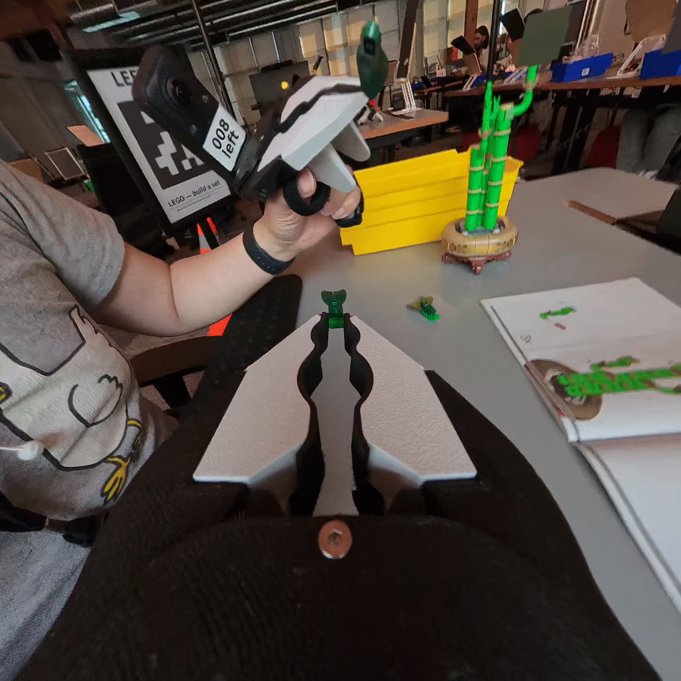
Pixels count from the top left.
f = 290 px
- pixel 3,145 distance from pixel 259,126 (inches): 266
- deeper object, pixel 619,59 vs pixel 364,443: pixel 619,59
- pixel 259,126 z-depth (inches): 10
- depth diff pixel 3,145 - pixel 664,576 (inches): 157
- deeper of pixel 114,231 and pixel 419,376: pixel 114,231
